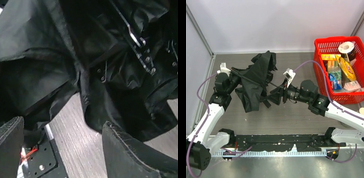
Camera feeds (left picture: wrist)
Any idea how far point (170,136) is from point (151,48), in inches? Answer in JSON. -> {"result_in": 10.6}
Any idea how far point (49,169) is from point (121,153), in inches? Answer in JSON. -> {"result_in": 16.2}
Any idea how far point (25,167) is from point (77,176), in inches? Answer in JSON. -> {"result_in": 5.5}
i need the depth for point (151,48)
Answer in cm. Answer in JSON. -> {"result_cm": 18.5}
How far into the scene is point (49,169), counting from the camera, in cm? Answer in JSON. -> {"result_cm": 47.0}
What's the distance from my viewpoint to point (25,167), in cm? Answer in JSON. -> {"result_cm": 50.3}
